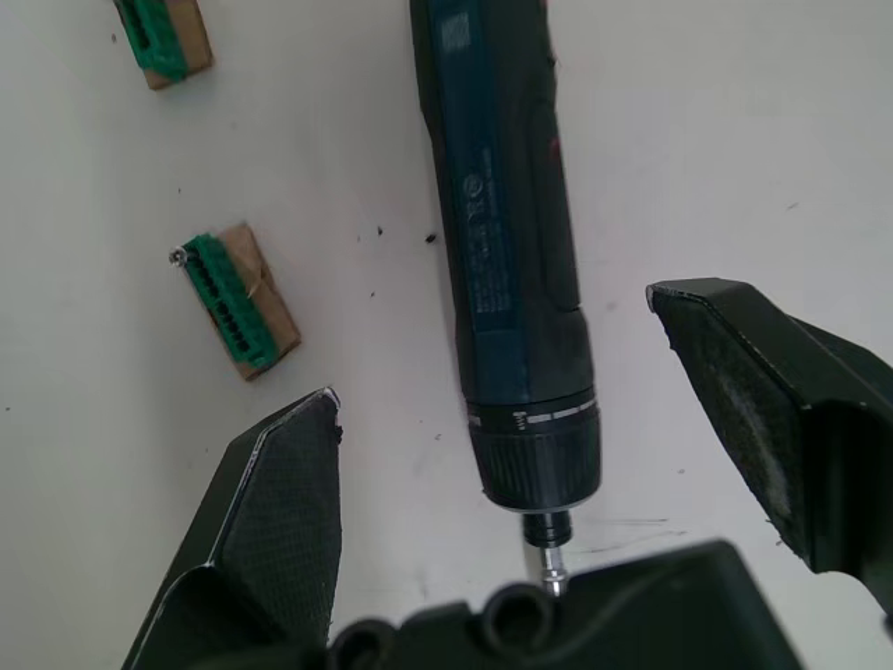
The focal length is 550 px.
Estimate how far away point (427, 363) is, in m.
0.179
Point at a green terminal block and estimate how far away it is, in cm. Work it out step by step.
Pixel: (243, 328)
Edge pixels: (194, 238), (263, 367)
Size in the image = sqrt((263 - 194)^2 + (367 - 238)^2) = 146 px
True size: about 4.5 cm
Distance from the camera = focal length * true size / size in the image = 550 * 4.5 / 146 = 17.0 cm
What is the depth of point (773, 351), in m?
0.069
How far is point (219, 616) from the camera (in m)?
0.064
